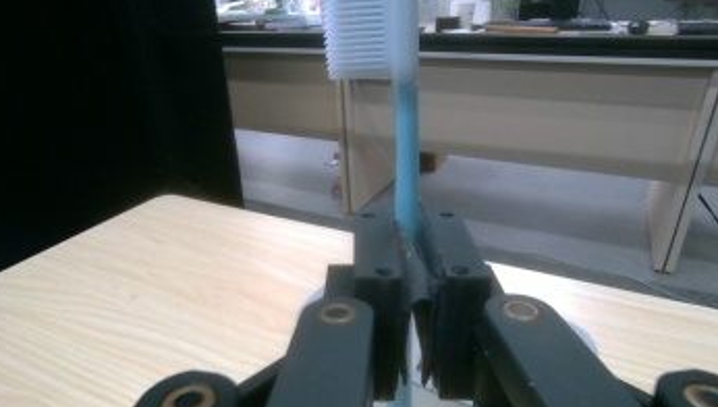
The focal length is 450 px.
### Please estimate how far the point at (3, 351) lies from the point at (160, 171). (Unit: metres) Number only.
1.182

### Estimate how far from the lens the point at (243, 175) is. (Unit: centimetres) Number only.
230.5

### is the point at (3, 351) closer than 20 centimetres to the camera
no

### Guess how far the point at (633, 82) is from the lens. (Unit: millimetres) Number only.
1208

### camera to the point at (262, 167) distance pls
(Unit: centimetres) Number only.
238.3

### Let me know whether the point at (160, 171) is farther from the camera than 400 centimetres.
no

